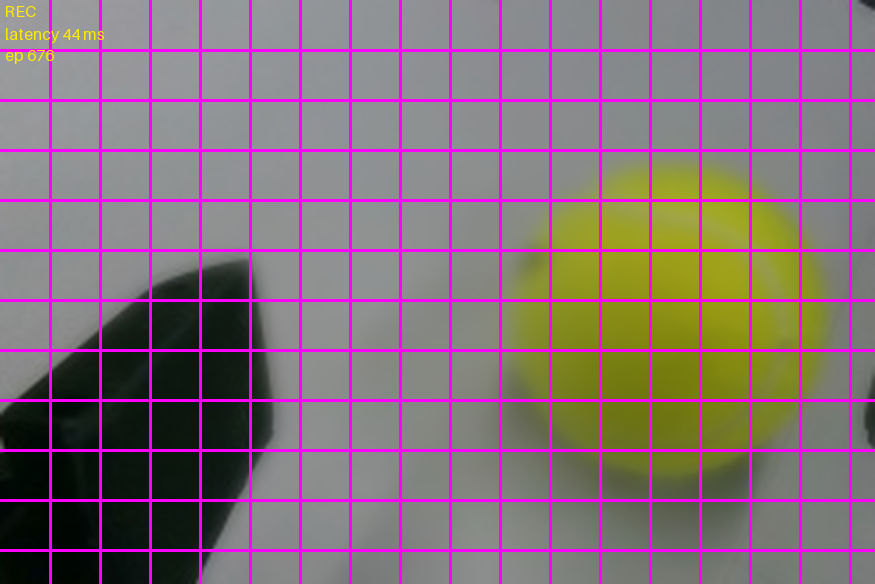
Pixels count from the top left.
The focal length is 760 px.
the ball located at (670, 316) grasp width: 6 cm
